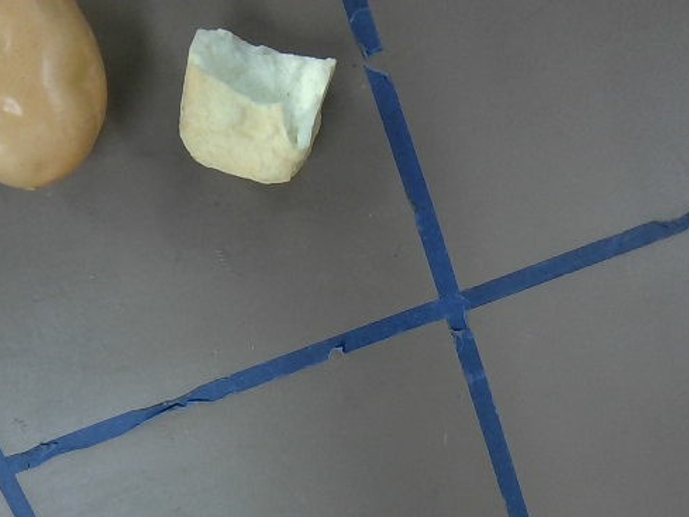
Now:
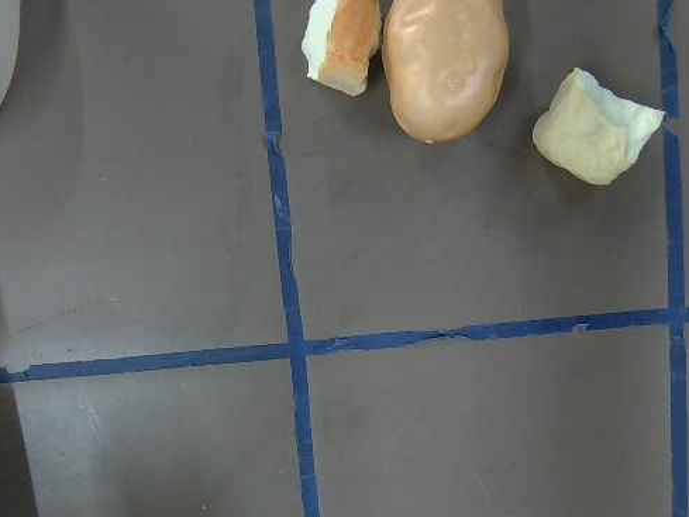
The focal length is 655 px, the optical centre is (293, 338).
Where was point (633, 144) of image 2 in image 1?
[301, 119]
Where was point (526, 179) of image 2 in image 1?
[208, 186]
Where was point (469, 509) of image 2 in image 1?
out of view
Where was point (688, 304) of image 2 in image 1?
[463, 288]
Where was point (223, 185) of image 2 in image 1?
out of view
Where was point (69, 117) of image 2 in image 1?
out of view
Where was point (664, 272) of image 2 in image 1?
[420, 256]
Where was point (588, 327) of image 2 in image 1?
[345, 349]
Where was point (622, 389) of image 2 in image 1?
[410, 410]
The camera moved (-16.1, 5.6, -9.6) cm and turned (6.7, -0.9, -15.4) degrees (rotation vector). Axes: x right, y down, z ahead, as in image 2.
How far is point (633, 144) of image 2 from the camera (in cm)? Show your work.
Same point in image 1: (301, 119)
Lens distortion: small
With the camera's turn undone = (301, 119) rotated by (-6.7, 0.9, 15.4) degrees = (357, 211)
Disparity in x = 357 - 633 = -276 px
Pixels from centre = 357 - 293 = 64 px
Depth = (focal length × move right - pixels from centre × move ahead) / disparity = (655 × (-16.1) - 64 × (-9.6)) / (-276) = (-10545.5 - (-614.4)) / (-276) = -9931.1 / (-276) = 36.0 cm
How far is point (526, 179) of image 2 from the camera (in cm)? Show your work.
Same point in image 1: (208, 186)
Lens distortion: small
With the camera's turn undone = (208, 186) rotated by (-6.7, 0.9, 15.4) degrees = (252, 249)
Disparity in x = 252 - 526 = -274 px
Pixels from centre = 252 - 293 = -41 px
Depth = (focal length × move right - pixels from centre × move ahead) / disparity = (655 × (-16.1) - (-41) × (-9.6)) / (-274) = (-10545.5 - 393.6) / (-274) = -10939.1 / (-274) = 39.9 cm
